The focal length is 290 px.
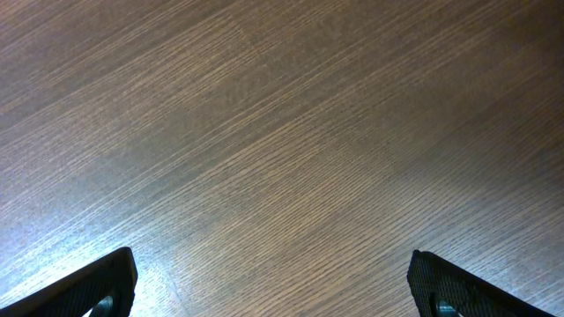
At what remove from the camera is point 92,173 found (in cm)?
24.9

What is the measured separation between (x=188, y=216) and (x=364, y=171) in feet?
0.502

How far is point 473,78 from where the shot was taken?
0.789 feet

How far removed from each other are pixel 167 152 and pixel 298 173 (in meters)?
0.114

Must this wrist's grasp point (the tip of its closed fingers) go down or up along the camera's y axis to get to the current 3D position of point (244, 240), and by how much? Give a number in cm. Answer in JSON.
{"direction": "down", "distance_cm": 3.5}

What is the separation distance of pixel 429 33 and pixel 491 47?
53 millimetres

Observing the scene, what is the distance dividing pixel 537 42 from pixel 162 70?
32.4cm

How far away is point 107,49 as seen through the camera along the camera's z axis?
0.257m

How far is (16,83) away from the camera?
0.848 ft

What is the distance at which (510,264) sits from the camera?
22.7 cm

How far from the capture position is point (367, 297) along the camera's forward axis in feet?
0.755

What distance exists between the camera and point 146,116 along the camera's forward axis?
25.1 centimetres

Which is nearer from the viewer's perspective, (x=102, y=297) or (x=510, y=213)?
(x=102, y=297)

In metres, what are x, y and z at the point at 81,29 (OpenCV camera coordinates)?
(-0.182, -0.118, 0.260)

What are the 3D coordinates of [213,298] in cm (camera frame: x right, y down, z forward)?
(-5.4, 11.7, 23.5)

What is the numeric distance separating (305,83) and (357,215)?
12.0 centimetres

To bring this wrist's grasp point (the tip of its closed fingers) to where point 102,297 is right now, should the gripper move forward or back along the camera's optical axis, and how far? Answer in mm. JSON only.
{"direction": "back", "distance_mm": 18}

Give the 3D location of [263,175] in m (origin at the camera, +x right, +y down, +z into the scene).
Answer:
(-0.013, 0.015, 0.242)

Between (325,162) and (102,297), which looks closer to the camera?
(102,297)

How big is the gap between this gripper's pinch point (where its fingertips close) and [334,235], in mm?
150

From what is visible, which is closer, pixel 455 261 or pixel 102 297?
pixel 102 297

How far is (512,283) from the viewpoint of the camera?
22.6cm

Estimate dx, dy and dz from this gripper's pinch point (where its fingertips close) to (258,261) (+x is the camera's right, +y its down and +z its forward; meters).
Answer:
(-0.017, 0.051, 0.142)

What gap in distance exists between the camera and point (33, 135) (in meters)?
0.254

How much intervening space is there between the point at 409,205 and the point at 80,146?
0.944ft
